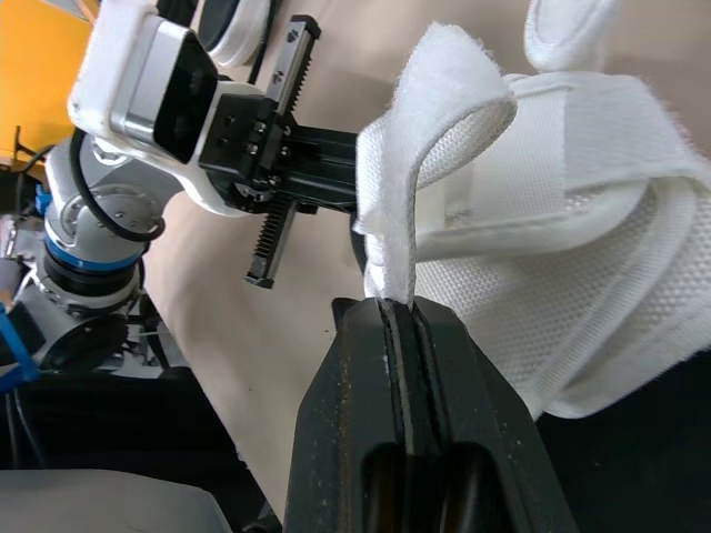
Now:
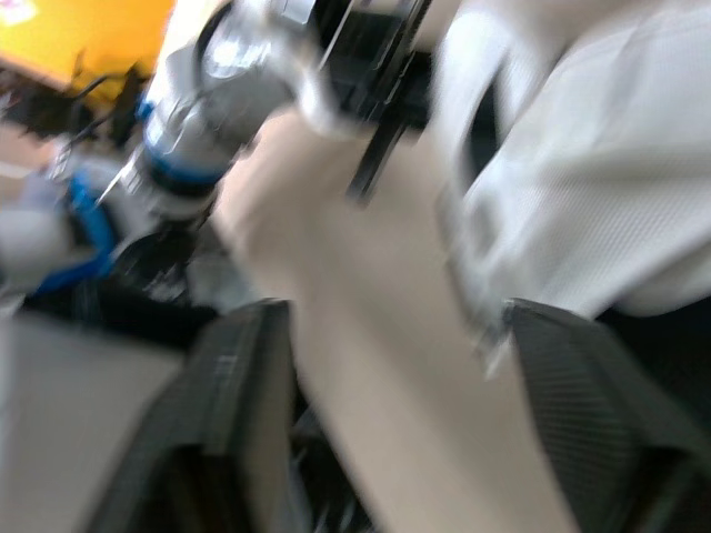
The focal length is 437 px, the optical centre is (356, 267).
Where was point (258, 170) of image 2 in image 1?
[185, 244]
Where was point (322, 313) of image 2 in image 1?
[258, 392]
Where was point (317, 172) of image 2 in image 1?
[238, 243]
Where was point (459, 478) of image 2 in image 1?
out of view
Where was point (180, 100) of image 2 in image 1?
[70, 201]
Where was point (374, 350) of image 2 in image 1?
hidden
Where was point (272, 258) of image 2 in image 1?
[207, 334]
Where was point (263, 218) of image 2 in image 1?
[195, 292]
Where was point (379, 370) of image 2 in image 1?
hidden
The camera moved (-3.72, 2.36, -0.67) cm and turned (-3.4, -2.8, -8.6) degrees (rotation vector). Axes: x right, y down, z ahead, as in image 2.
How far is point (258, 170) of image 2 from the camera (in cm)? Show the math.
In image 1: (185, 244)
Lens distortion: small
Without the rotation = (185, 244) rotated by (3.4, 2.8, 8.6) degrees = (215, 195)
Disparity in x = 215 - 258 = -43 px
Pixels from centre = 215 - 356 = -141 px
Depth = (focal length * move right - pixels from centre * move ahead) / disparity = (437 * (-3.72) - (-141) * (-0.67)) / (-43) = (-1625.64 - 94.47) / (-43) = -1720.11 / (-43) = 40.0 cm
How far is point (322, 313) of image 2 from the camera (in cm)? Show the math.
In image 1: (258, 392)
Lens distortion: small
Without the rotation = (258, 392) rotated by (3.4, 2.8, 8.6) degrees = (266, 349)
Disparity in x = 266 - 322 = -56 px
Pixels from centre = 266 - 356 = -90 px
Depth = (focal length * move right - pixels from centre * move ahead) / disparity = (437 * (-3.72) - (-90) * (-0.67)) / (-56) = (-1625.64 - 60.3) / (-56) = -1685.94 / (-56) = 30.1 cm
